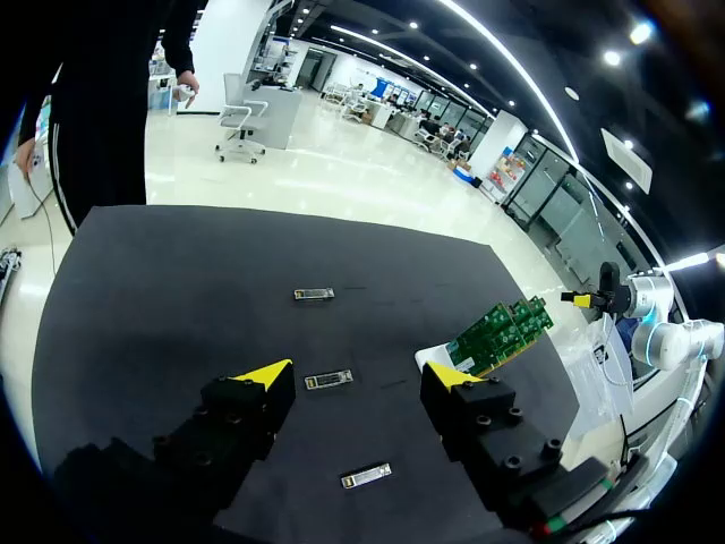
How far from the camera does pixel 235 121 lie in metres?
1.60

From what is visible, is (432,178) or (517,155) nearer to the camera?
(432,178)

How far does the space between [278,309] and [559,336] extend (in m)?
3.44

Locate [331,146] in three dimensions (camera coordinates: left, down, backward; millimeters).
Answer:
(491, -1918, -3159)

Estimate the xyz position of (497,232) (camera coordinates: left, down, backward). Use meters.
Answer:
(-2.368, -0.762, -3.716)

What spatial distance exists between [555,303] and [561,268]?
164.3cm

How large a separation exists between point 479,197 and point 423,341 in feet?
18.32

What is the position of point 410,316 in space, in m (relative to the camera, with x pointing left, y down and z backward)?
(-0.079, 0.070, -0.399)

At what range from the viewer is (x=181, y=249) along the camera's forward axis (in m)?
0.28

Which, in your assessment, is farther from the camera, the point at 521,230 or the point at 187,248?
the point at 521,230

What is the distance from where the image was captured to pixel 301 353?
10.98 inches

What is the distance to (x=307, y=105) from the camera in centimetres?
445.6

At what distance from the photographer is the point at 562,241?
3.97m

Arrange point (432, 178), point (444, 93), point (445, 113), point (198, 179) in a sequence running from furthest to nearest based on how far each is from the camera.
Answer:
point (445, 113)
point (444, 93)
point (432, 178)
point (198, 179)

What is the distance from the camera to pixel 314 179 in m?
2.23

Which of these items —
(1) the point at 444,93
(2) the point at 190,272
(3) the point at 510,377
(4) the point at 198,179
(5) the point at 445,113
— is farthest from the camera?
(5) the point at 445,113

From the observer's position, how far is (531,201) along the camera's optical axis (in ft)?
15.22

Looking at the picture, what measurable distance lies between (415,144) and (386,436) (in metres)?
6.22

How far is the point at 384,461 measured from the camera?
8.64 inches

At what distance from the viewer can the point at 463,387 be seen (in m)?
0.07

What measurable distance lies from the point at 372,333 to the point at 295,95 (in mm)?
2745

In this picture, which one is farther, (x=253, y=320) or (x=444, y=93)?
(x=444, y=93)

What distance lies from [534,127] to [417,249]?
20.668ft
